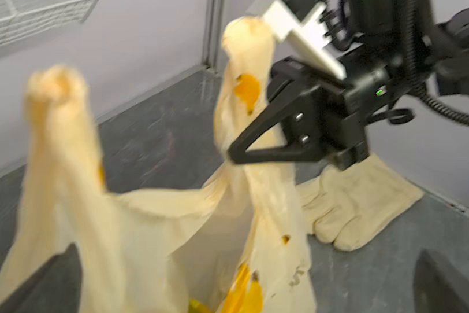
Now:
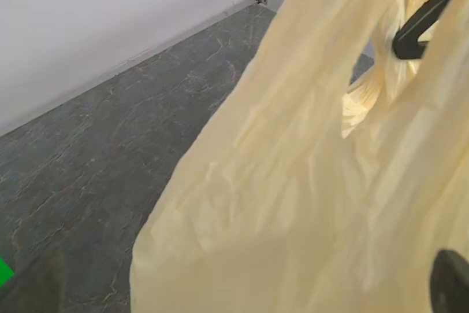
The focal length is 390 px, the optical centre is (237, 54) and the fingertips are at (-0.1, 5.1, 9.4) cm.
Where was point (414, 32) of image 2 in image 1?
[244, 144]
